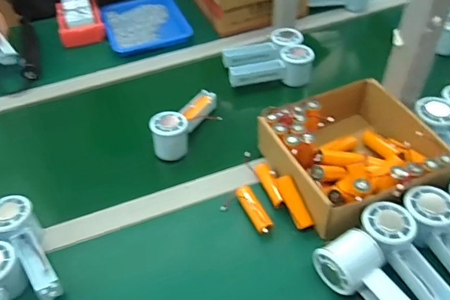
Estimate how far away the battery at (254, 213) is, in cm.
55.7
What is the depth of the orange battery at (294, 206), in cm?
54.2
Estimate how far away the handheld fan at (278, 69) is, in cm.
75.9
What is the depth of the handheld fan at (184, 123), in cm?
67.2
